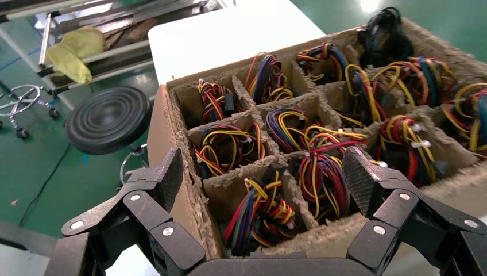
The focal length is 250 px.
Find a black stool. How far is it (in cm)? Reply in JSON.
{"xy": [108, 118], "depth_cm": 97.6}
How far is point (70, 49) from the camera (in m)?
1.30
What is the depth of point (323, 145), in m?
0.24
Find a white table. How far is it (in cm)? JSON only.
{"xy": [229, 34], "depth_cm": 93.0}
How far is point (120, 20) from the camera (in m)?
1.69
